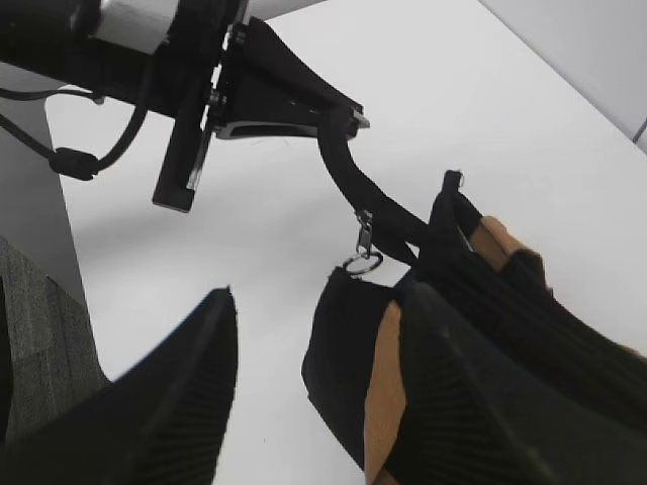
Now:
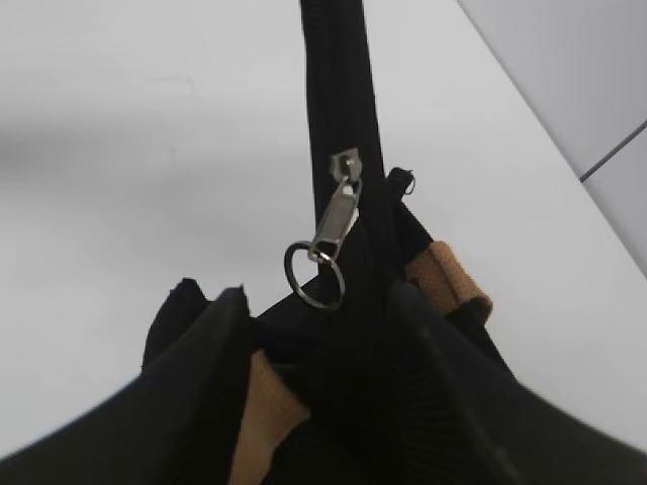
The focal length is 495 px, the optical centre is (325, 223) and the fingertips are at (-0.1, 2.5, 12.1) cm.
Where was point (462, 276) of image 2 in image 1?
[507, 237]
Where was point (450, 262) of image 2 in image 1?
[496, 229]
